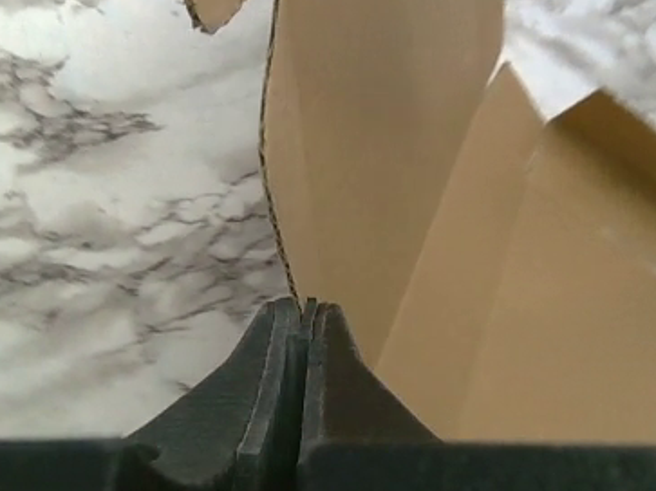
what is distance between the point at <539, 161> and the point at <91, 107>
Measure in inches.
11.2 inches
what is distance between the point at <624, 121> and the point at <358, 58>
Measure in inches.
12.5 inches
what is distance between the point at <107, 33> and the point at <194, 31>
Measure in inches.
1.9 inches
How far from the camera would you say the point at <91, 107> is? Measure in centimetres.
34.6 centimetres
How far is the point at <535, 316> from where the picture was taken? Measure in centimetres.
40.0 centimetres
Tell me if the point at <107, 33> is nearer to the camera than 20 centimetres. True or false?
false
